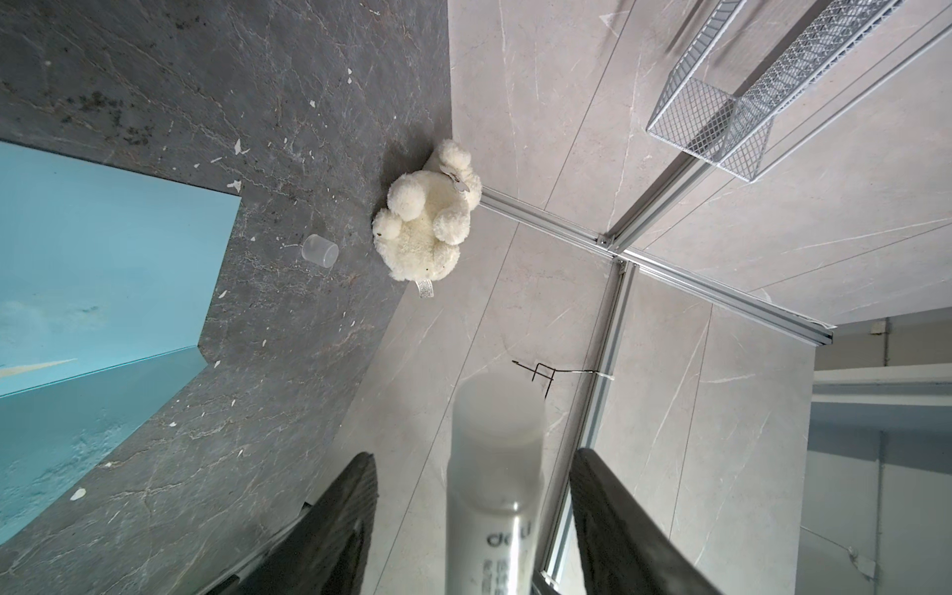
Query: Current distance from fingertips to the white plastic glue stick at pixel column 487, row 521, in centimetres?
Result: From the fingertips, the distance to the white plastic glue stick at pixel column 487, row 521 comes to 1.7 cm.
